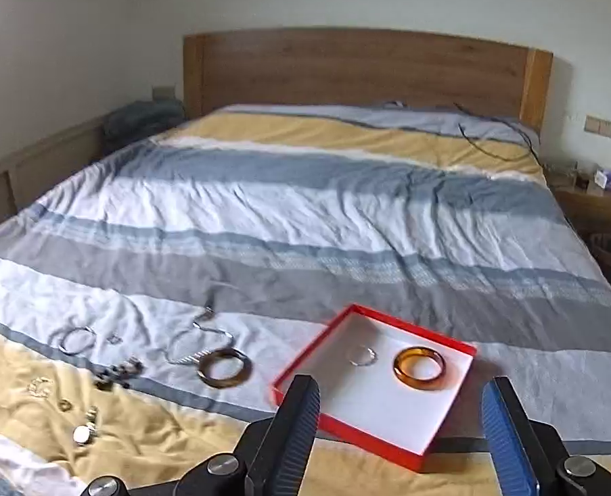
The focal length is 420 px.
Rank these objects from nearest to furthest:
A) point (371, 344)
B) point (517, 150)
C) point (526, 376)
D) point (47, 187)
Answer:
1. point (526, 376)
2. point (371, 344)
3. point (517, 150)
4. point (47, 187)

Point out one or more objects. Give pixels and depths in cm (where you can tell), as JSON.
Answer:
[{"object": "dark brown bangle", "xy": [224, 367]}, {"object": "nightstand", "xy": [597, 206], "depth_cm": 147.1}, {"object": "silver chain", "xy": [202, 335]}, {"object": "watch", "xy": [85, 430], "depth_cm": 46.9}, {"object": "wooden headboard", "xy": [365, 72], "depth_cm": 184.3}, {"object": "small silver twisted hoop", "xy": [360, 355]}]

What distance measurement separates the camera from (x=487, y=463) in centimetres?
39.7

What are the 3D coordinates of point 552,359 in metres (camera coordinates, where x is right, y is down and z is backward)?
(0.365, 0.168, -0.529)

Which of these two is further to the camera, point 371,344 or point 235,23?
point 235,23

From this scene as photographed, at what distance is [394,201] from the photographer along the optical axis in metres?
1.11

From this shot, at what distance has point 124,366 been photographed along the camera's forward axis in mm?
573

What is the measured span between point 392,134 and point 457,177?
1.241ft

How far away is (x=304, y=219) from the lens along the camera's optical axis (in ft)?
3.30

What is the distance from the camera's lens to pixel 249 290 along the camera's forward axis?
2.444 ft

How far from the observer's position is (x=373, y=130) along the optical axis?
5.254ft

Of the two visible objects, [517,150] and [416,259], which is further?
[517,150]

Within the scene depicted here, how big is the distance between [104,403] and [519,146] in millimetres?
1590

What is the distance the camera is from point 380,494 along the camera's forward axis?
0.39 m

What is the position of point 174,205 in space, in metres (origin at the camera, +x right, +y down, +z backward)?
(-0.365, -0.118, -1.115)

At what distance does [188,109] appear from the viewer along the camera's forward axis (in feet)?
7.17

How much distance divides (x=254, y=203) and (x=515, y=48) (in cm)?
140.9

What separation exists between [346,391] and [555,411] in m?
0.28
